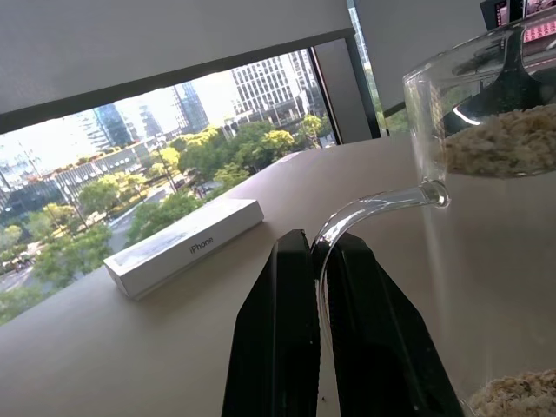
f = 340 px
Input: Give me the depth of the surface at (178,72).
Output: 662 millimetres.
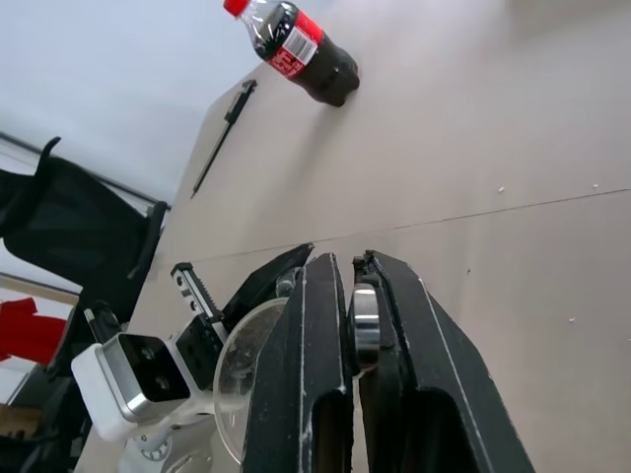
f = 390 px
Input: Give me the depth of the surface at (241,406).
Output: 175 millimetres.
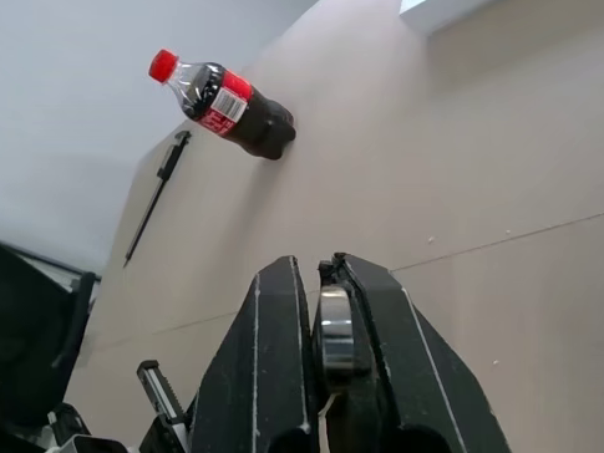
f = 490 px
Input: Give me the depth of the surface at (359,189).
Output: 381 millimetres.
